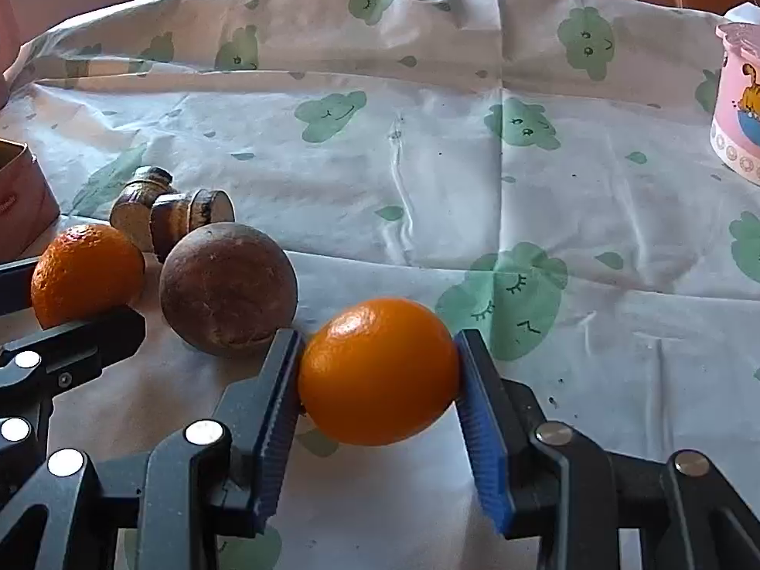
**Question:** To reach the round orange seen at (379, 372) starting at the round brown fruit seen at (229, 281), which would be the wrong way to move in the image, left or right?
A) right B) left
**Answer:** B

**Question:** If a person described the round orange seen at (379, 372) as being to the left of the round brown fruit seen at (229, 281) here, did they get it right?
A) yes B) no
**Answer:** B

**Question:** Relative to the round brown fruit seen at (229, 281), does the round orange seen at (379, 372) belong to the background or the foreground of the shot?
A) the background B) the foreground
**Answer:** B

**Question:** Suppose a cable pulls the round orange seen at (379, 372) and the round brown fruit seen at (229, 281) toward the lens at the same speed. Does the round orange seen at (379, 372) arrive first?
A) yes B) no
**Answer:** A

